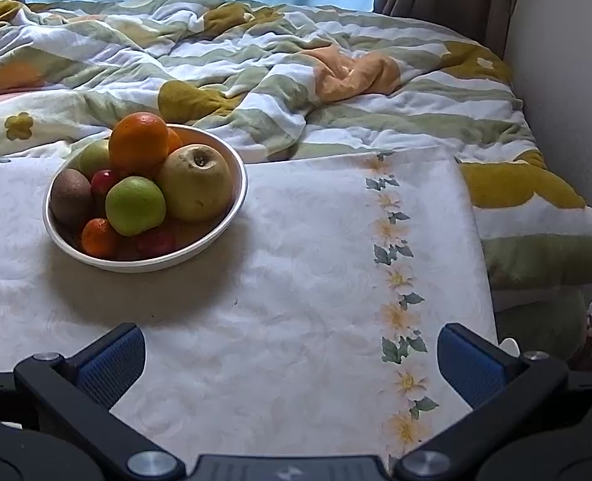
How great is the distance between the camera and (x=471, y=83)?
98.2cm

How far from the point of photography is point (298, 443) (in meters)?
0.302

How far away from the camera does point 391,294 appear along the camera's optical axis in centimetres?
39.0

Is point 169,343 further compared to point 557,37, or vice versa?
point 557,37

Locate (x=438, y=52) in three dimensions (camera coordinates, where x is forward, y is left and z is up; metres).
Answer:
(1.053, -0.355, 0.459)

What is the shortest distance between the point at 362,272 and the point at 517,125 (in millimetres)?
667

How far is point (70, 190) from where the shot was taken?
1.260ft

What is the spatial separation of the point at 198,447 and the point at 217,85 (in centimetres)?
81.9

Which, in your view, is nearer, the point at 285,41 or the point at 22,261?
the point at 22,261

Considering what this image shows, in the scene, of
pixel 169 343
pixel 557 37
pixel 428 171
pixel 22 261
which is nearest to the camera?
pixel 169 343

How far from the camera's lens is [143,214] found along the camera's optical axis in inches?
14.56

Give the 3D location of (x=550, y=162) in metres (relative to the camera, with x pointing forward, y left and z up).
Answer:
(1.056, -0.648, 0.192)

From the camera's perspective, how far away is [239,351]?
0.348 meters

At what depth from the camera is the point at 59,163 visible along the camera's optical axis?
1.609 feet

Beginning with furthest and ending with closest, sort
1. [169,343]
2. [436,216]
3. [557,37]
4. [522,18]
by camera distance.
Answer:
[522,18] > [557,37] > [436,216] > [169,343]

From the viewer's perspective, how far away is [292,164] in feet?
1.695

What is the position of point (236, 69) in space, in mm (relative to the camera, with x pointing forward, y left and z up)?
(996, 134, 383)

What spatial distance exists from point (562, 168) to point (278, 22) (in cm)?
79.7

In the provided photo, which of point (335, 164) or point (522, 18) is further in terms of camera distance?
point (522, 18)

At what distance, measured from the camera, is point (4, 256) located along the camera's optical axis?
39.2 centimetres

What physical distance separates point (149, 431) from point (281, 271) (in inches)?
6.89

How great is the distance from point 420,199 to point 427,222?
0.110ft

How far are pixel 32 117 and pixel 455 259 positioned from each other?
0.809m
